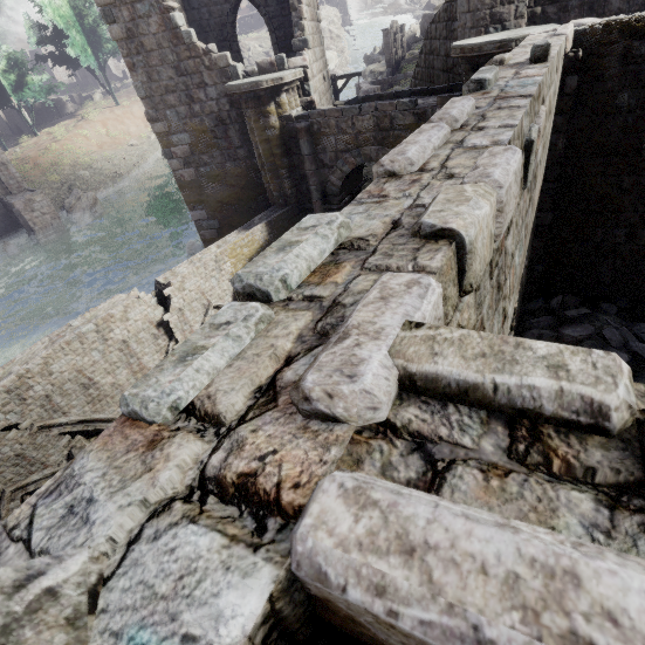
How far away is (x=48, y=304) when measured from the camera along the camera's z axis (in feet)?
79.6

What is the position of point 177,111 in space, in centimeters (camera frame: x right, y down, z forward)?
(-507, -746, 1314)

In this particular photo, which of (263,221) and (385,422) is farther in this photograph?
(263,221)

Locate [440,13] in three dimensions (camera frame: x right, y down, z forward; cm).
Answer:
(392, -1020, 1161)

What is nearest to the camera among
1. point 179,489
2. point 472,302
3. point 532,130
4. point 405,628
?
point 405,628

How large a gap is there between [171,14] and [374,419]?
15.0 m

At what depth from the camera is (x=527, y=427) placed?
83cm

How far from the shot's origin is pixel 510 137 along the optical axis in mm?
2443

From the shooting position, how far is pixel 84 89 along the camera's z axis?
68.5 m

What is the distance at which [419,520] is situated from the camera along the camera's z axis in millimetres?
677

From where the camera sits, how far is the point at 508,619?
54cm

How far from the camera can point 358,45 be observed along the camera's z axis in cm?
7376

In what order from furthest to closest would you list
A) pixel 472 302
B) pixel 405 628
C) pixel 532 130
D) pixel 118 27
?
pixel 118 27, pixel 532 130, pixel 472 302, pixel 405 628

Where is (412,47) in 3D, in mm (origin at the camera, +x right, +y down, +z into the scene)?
(11456, -34734, 44817)

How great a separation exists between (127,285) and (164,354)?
1489 centimetres

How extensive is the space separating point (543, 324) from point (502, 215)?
828cm

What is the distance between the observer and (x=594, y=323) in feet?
28.2

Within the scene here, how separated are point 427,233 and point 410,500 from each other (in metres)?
1.17

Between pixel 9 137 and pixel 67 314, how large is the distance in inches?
1777

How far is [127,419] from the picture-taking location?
1168 millimetres

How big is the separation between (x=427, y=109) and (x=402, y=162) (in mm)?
9175

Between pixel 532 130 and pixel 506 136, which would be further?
pixel 532 130

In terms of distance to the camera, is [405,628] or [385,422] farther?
[385,422]
